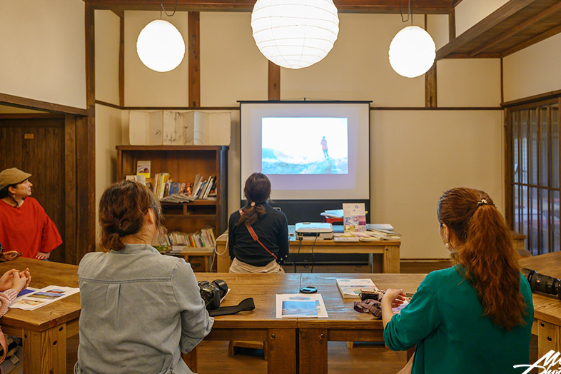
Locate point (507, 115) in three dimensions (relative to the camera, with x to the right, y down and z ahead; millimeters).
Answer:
(2899, -905, 5154)

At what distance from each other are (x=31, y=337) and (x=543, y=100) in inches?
197

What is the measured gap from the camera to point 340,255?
16.5ft

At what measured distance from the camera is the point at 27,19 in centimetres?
341

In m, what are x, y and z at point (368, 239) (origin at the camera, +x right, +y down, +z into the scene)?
(0.69, 0.41, 3.15)

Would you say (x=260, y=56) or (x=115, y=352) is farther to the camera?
(x=260, y=56)

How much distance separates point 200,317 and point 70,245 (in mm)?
3479

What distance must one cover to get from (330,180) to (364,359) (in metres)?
2.66

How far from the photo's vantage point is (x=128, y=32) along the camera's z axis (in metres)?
5.15

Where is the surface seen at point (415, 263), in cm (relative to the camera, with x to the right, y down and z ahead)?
(174, 98, 521)

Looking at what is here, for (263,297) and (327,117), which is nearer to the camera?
(263,297)

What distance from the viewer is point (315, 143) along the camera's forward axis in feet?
16.5

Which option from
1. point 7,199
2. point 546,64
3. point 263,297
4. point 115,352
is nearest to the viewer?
point 115,352

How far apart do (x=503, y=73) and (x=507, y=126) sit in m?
0.70

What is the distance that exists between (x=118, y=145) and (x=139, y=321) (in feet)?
13.8

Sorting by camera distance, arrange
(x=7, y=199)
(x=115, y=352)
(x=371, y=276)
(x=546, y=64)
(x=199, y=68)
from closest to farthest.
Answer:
(x=115, y=352)
(x=371, y=276)
(x=7, y=199)
(x=546, y=64)
(x=199, y=68)

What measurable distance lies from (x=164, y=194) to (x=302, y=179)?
5.53 feet

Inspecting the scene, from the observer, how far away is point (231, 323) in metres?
1.55

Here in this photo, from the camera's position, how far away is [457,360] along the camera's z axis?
117cm

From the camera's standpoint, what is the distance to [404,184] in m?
5.24

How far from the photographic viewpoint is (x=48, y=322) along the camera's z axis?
1.49m

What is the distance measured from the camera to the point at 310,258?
495 centimetres

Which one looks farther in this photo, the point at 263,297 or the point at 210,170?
the point at 210,170
